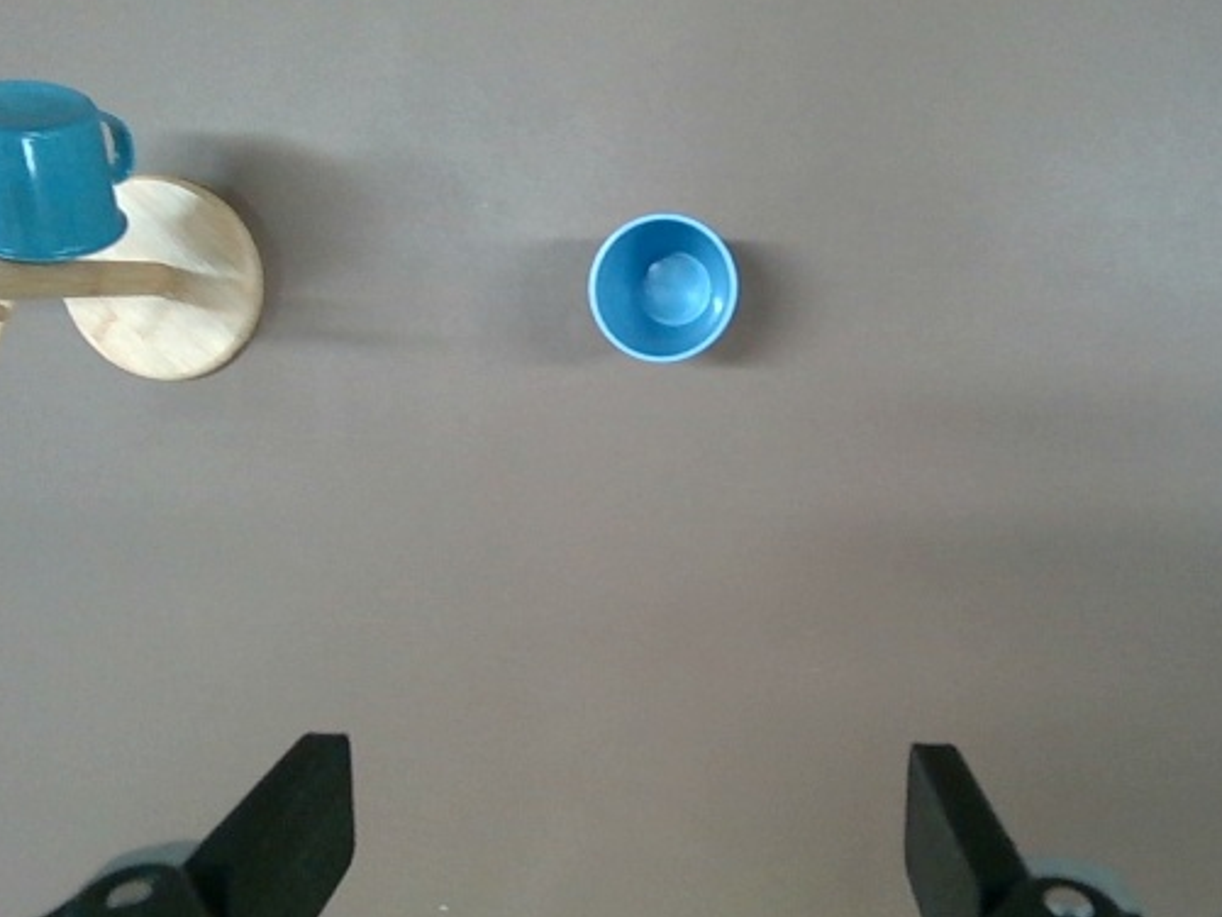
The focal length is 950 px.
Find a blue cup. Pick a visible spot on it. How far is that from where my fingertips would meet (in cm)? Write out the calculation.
Where the fingertips would meet: pixel (631, 797), depth: about 16.4 cm
Blue cup: pixel (35, 167), depth: about 45.9 cm
Ahead = object depth - fingertip depth = 45.9 - 16.4 = 29.5 cm
Right of the fingertips: about -31.1 cm
Down from the fingertips: about -19.6 cm
Straight-line distance = sqrt(ahead^2 + right^2 + down^2) = sqrt(29.5^2 + (-31.1)^2 + (-19.6)^2) = 47.1 cm
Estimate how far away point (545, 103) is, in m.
0.595
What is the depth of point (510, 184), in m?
0.604
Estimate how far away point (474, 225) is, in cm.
60.9
